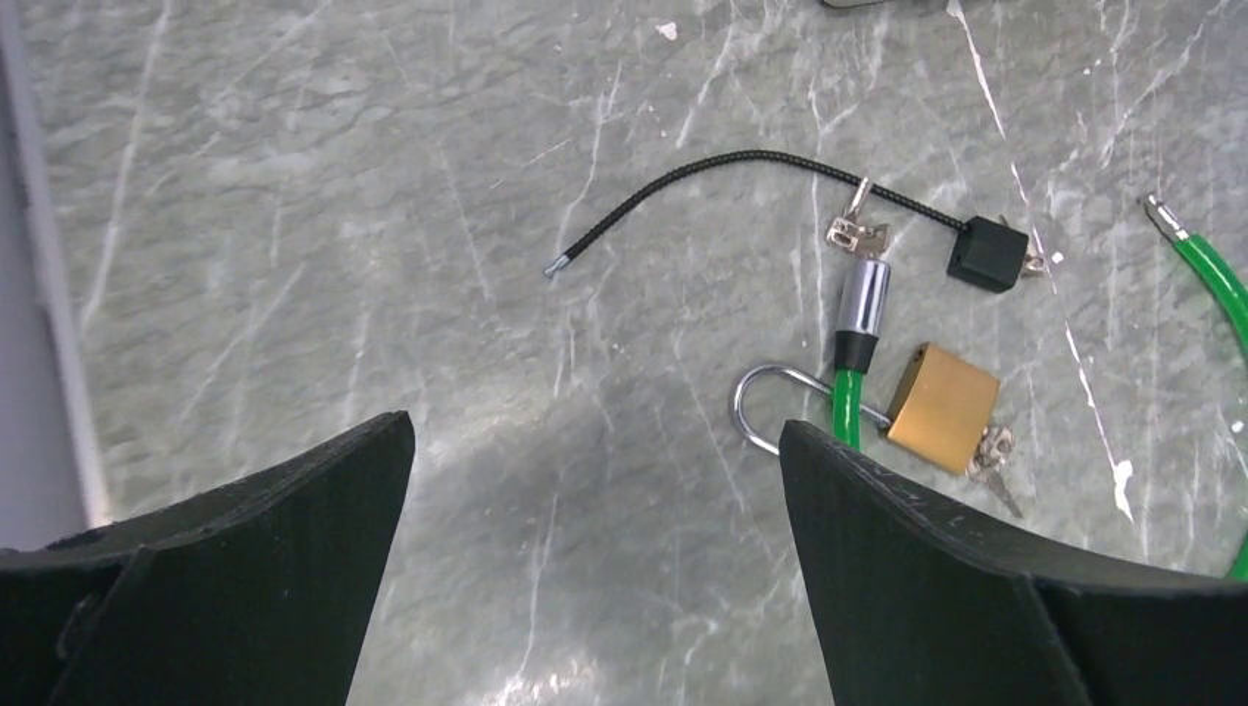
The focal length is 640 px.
Query: Before I do anything, I need to know how wide the brass padlock is. Round it.
Result: 2 in
